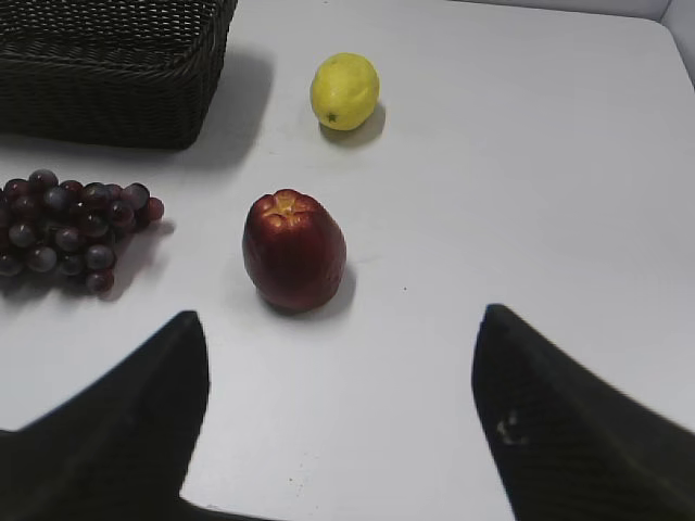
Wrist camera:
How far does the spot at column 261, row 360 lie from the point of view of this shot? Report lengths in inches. Approx. 14 in
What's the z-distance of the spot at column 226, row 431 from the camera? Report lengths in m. Approx. 0.33 m
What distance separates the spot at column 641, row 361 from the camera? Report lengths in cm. Approx. 33 cm
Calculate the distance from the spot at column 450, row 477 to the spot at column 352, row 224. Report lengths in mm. Approx. 194 mm
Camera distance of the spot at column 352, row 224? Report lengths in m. Approx. 0.42 m
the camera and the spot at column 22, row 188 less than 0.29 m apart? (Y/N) N
